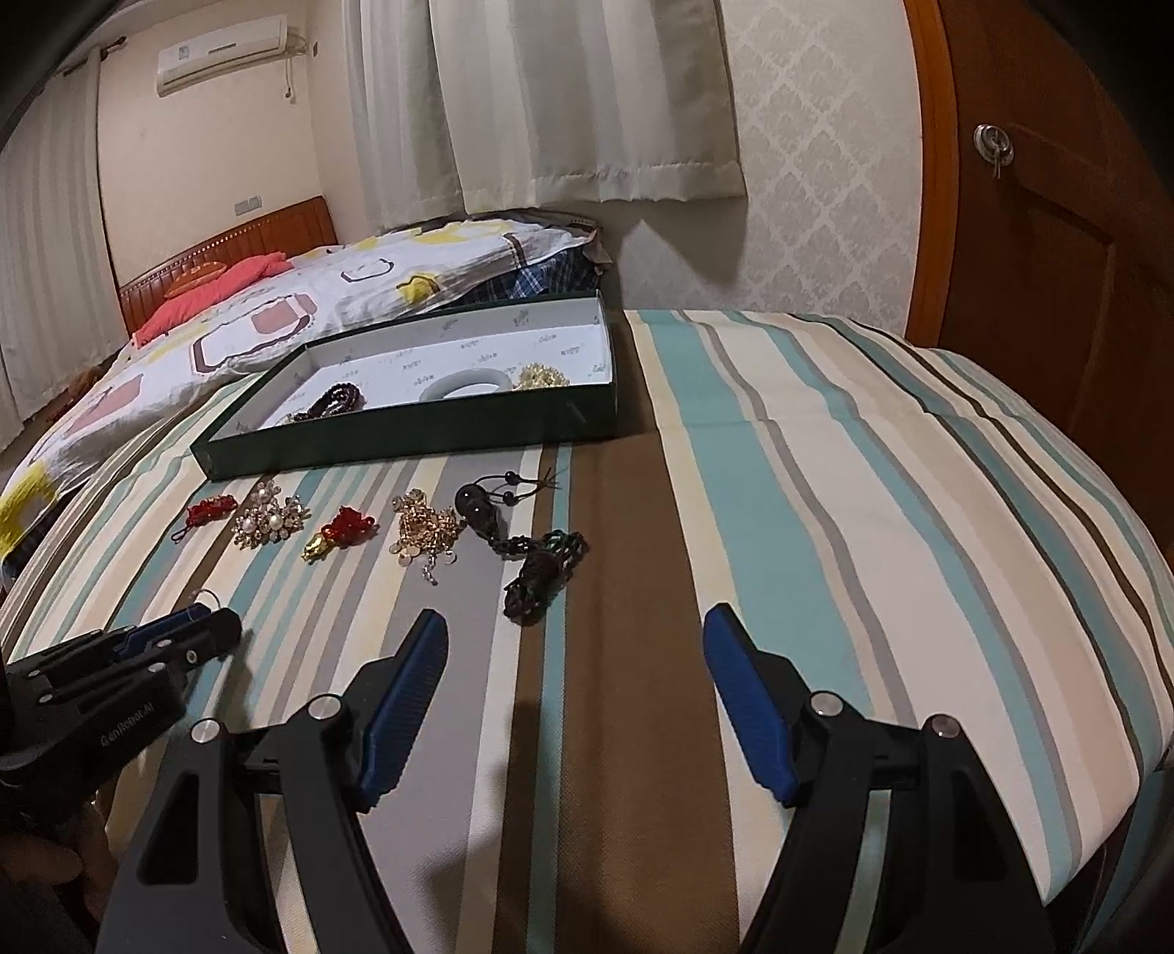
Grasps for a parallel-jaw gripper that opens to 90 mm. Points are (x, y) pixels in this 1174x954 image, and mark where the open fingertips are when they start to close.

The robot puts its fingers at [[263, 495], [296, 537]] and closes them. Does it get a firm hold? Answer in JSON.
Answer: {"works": true}

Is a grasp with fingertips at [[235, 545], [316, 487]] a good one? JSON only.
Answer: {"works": false, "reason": "slips"}

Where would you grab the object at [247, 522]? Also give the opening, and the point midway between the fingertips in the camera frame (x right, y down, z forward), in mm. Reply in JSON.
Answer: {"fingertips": [[279, 483], [293, 544]], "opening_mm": 76, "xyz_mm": [-172, 4, 230]}

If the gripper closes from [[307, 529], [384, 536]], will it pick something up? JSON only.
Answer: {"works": false, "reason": "slips"}

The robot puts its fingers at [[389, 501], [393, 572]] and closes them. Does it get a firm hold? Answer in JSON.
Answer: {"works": false, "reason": "misses"}

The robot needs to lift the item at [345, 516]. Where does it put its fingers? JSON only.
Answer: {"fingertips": [[339, 569], [347, 502]]}

